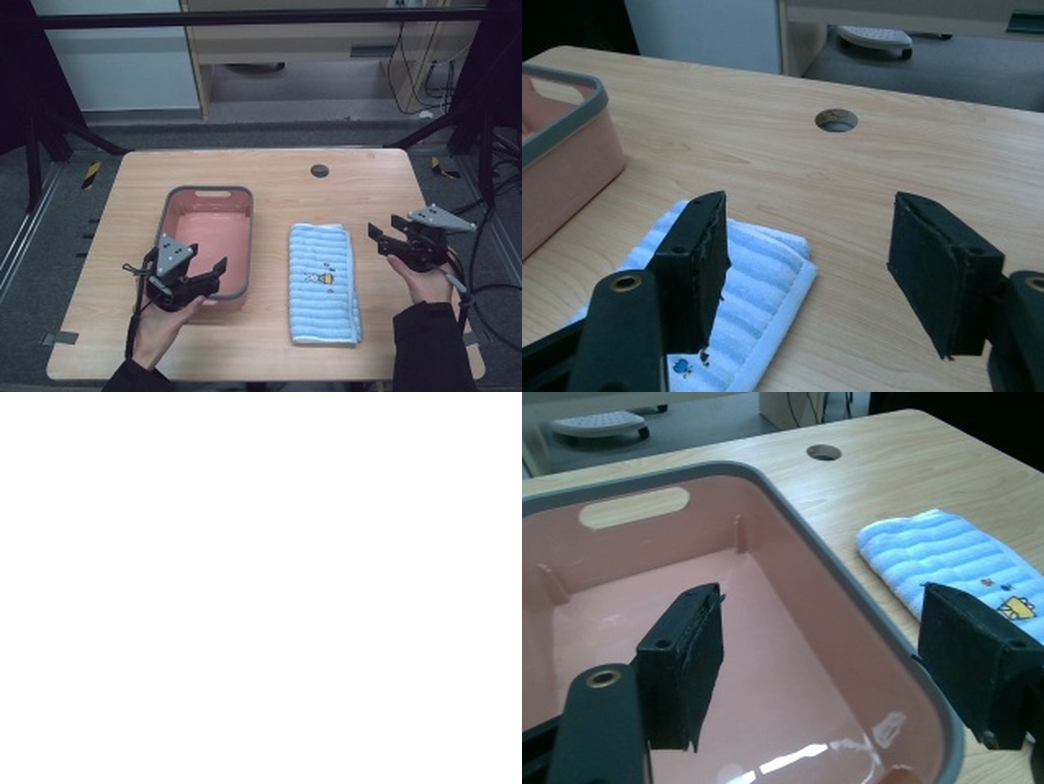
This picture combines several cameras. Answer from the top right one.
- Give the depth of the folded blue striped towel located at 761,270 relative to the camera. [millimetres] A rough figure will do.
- 250 mm
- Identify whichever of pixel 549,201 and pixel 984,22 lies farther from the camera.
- pixel 984,22
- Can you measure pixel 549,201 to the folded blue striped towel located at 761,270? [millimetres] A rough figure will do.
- 189 mm
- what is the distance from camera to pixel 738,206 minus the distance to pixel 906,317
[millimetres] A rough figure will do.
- 82 mm
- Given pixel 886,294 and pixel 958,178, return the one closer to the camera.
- pixel 886,294
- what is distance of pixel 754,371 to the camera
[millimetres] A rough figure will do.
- 204 mm
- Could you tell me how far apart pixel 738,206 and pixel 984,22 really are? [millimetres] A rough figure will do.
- 1241 mm
